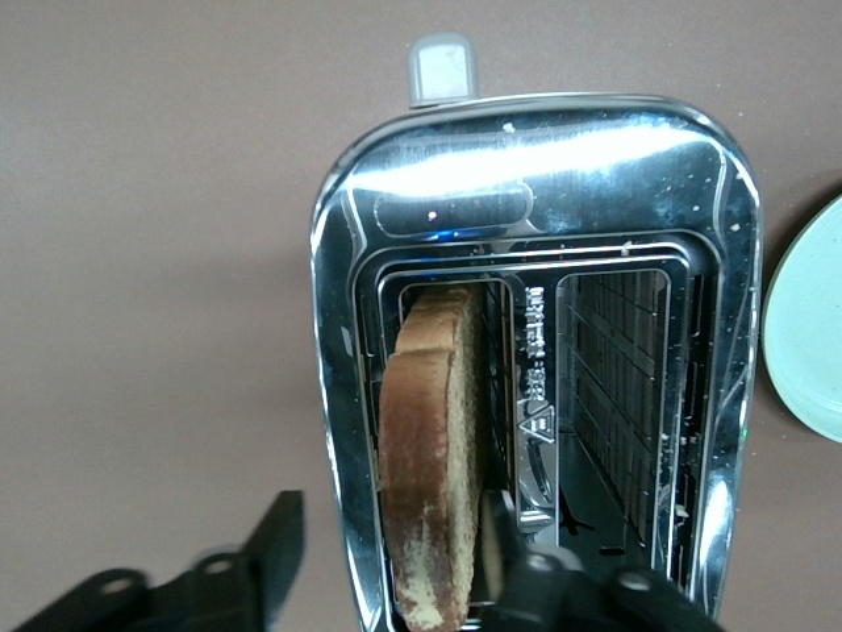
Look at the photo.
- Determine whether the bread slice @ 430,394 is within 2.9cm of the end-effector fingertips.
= no
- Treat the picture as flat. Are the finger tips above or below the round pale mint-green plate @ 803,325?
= below
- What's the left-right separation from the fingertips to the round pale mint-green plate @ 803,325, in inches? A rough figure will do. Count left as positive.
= -11
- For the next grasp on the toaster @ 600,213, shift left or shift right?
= right
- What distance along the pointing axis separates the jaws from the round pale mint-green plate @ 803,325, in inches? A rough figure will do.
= 7
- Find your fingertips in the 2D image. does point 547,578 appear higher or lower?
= lower
